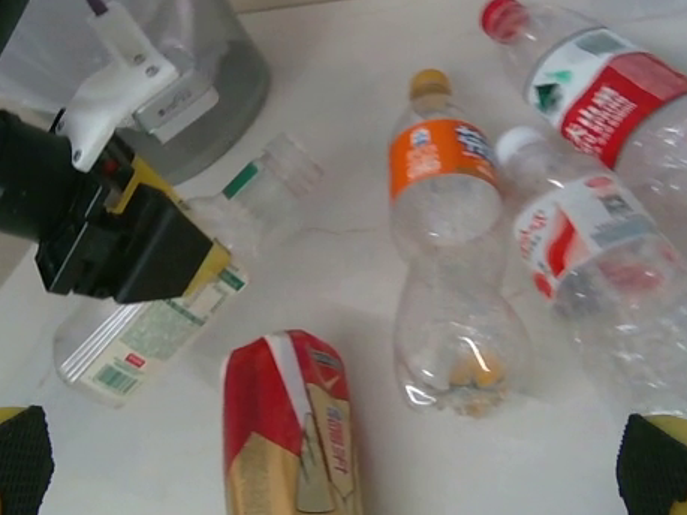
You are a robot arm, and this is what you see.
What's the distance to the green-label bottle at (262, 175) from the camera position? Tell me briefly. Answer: Somewhere near 371 millimetres.
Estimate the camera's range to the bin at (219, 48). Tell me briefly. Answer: Somewhere near 562 millimetres.
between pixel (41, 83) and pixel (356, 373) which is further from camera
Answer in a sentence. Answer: The farther one is pixel (41, 83).
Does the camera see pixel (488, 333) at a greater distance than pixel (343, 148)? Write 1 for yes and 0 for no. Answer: 0
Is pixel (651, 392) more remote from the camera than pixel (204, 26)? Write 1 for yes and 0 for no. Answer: 0
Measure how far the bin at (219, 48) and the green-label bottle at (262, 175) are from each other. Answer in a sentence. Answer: The distance is about 254 millimetres.
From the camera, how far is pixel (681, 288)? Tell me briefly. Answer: Looks like 281 millimetres.
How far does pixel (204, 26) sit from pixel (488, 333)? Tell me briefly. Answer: Straight line: 408 millimetres.
